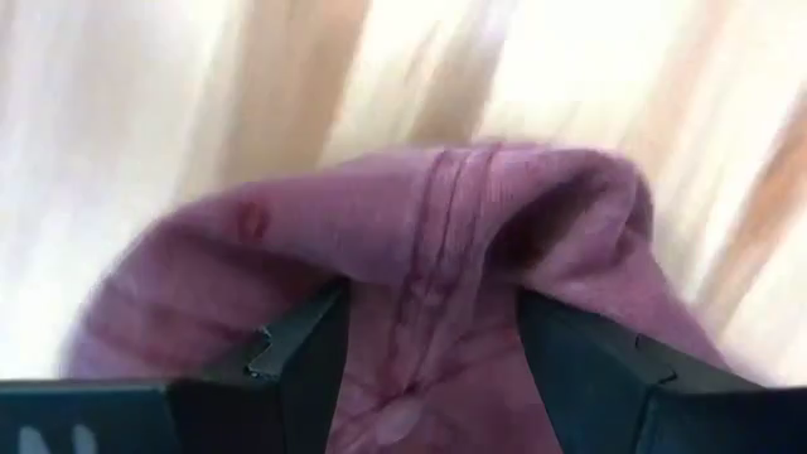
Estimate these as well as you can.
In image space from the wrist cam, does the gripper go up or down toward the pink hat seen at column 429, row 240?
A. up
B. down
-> A.
